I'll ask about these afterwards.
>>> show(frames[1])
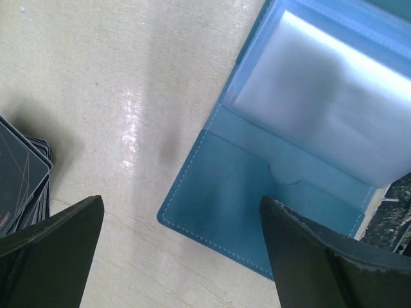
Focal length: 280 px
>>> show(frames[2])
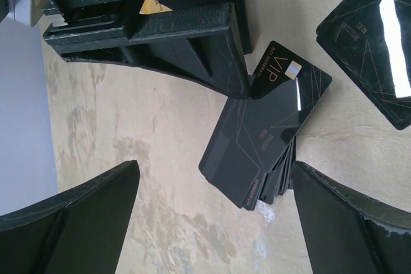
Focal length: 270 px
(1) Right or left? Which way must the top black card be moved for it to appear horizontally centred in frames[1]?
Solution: Right
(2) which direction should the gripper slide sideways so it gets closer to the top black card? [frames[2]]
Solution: Right
